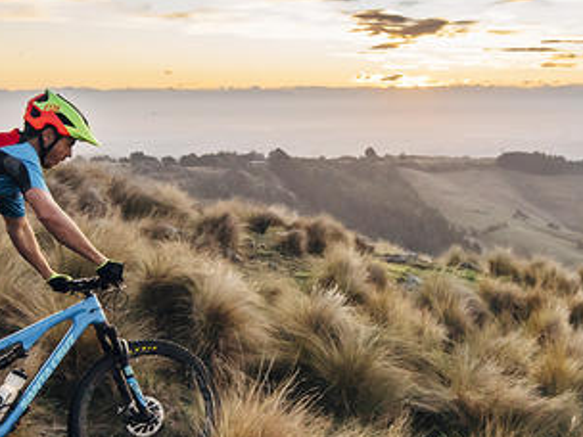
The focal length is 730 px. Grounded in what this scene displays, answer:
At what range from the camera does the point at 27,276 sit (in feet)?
27.6

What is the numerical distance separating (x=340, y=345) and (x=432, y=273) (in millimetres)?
5460

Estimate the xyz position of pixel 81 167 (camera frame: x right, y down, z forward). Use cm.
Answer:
(-424, -105, 1704)

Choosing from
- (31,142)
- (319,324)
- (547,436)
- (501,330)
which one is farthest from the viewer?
(501,330)

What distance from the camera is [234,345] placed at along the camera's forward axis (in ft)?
23.6

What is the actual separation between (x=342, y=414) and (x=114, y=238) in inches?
177

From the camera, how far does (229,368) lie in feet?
22.3

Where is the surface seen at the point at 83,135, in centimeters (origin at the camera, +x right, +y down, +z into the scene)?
(-116, -48, 470)

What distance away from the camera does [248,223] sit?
15.3 m

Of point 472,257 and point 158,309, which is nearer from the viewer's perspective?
point 158,309

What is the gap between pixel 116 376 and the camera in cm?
509

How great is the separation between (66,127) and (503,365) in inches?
218

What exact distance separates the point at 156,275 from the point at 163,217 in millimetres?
6359

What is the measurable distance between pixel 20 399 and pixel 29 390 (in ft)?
0.25

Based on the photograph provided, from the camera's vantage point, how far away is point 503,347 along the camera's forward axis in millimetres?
8636

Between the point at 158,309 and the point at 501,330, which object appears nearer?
the point at 158,309

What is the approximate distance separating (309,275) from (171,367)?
6166 millimetres

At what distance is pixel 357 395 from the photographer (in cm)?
676

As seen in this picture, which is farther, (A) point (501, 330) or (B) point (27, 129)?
(A) point (501, 330)

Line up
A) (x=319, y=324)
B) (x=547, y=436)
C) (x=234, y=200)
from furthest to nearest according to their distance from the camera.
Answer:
(x=234, y=200), (x=319, y=324), (x=547, y=436)

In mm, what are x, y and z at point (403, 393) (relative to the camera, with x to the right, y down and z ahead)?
(1105, 1674, 6772)

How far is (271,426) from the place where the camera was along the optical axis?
14.0ft

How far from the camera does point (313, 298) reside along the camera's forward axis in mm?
8466
